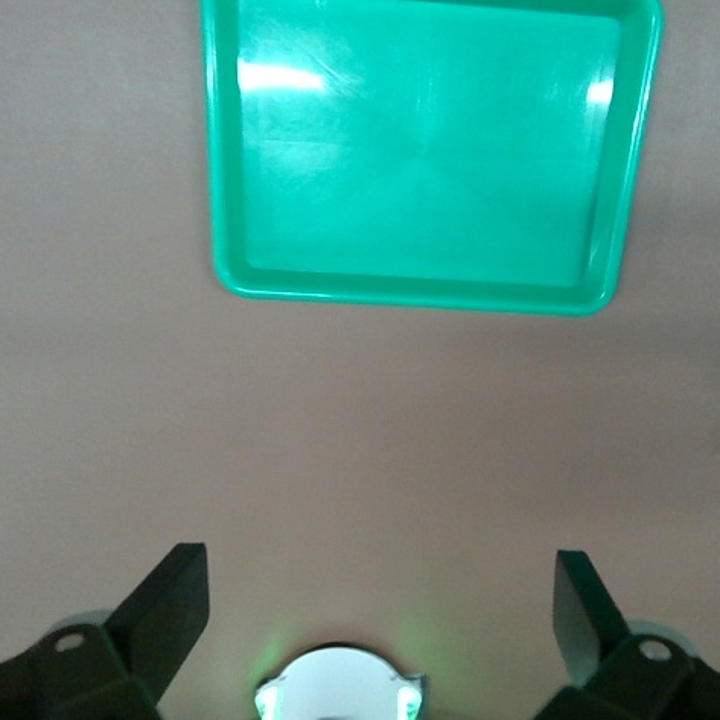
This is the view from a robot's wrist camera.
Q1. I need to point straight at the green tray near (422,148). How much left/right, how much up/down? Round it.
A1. 0.01 m to the right; 0.21 m up

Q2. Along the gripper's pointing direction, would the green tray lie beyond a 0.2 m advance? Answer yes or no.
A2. Yes

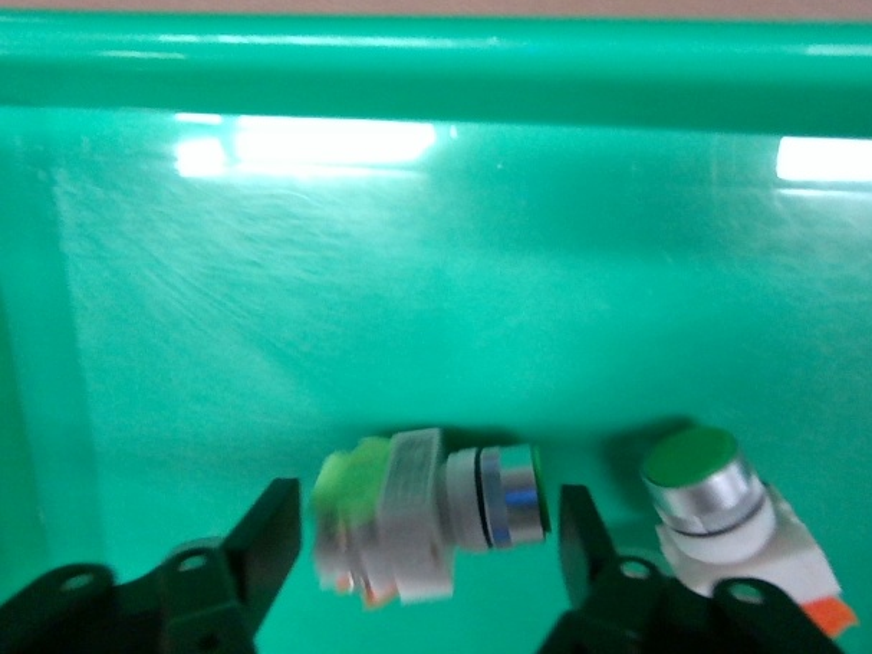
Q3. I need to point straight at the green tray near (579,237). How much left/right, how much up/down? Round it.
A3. 0.04 m to the right; 0.08 m up

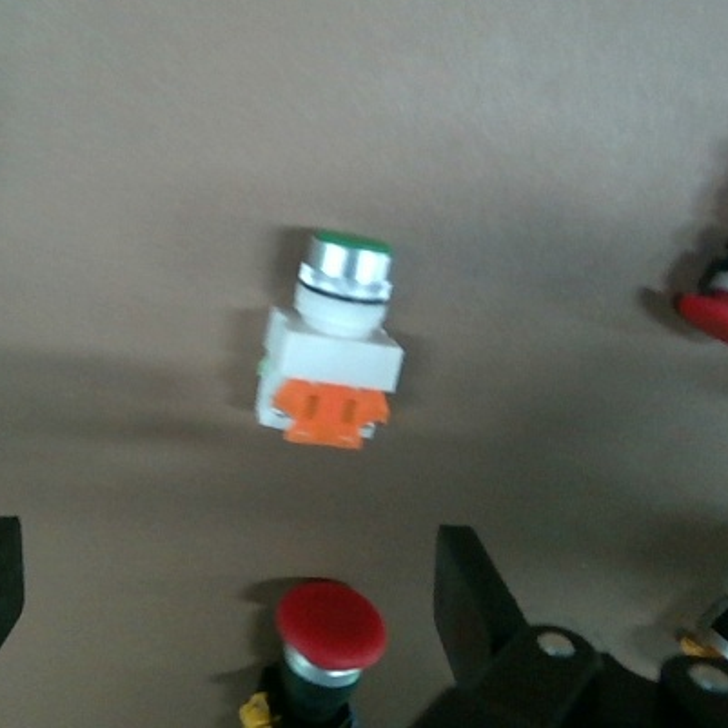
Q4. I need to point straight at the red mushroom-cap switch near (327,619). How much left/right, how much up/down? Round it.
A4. 0.03 m to the right; 0.06 m down

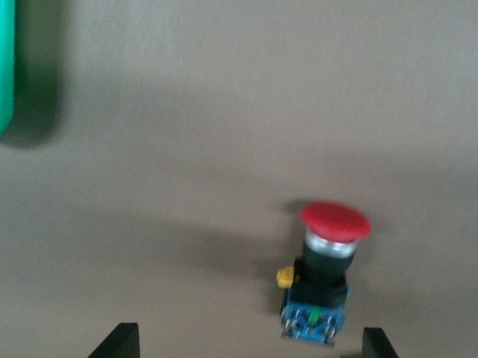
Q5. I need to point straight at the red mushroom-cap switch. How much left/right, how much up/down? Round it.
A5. 0.04 m to the right; 0.05 m up

